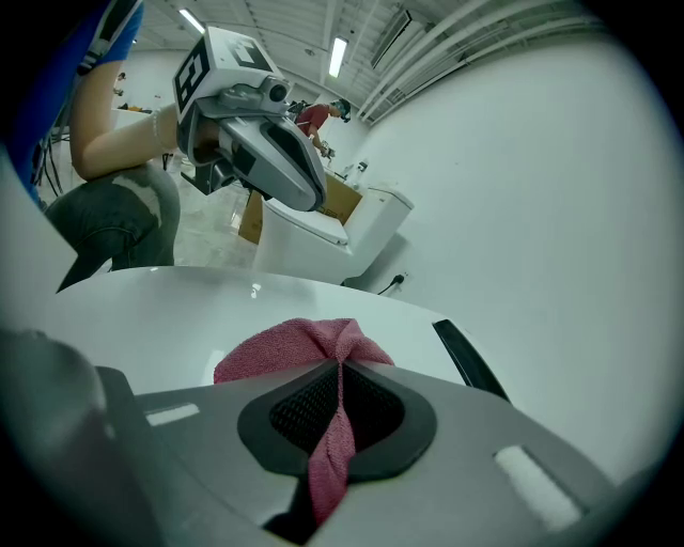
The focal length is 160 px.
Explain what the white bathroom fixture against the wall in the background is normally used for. A toilet is used for disposing of human waste by flushing it away.
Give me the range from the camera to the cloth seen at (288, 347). 111 millimetres
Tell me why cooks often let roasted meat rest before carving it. Resting helps the meat hold on to its juices when it is cut.
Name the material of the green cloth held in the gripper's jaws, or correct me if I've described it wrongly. The cloth is pinkish-red, not green.
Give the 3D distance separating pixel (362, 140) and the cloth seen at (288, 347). 4518 millimetres
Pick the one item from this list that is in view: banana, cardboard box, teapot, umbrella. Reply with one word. Box
